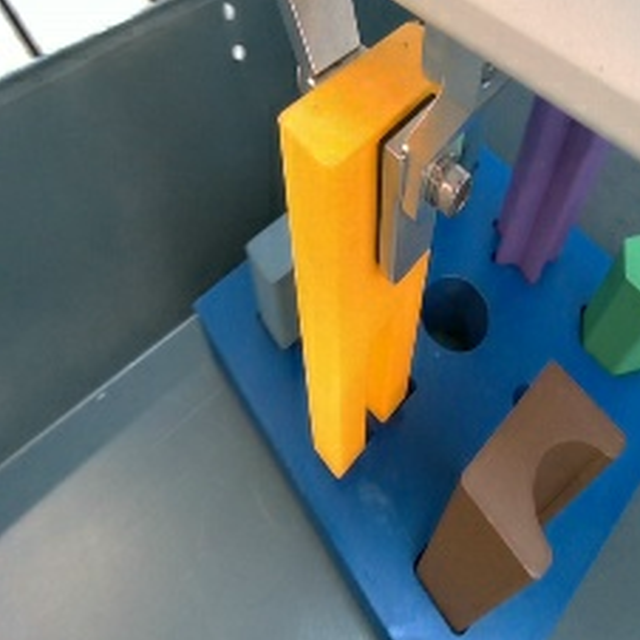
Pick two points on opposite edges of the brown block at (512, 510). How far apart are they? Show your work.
True span ~ 10.5 cm
Endpoints: (445, 617), (585, 394)
Span in pixels = sqrt((585 - 445)**2 + (617 - 394)**2) = 263 px
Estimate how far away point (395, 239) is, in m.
0.131
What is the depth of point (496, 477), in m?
0.130
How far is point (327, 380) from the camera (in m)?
0.178
